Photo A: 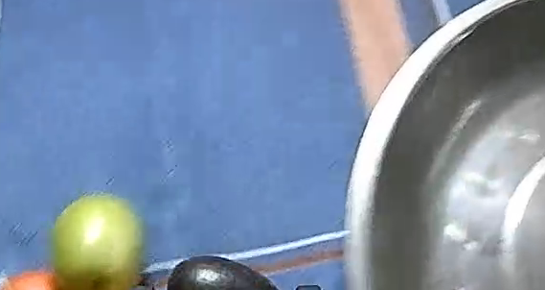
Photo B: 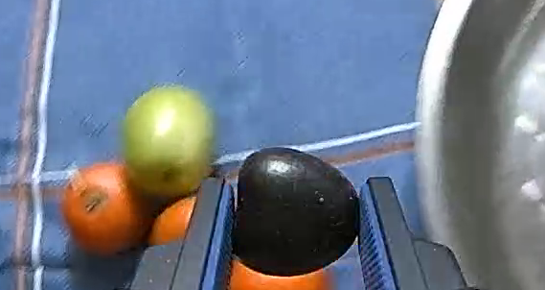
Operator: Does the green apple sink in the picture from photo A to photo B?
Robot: No
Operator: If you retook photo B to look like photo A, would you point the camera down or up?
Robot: Up
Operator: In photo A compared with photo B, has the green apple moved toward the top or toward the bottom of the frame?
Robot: Toward the bottom
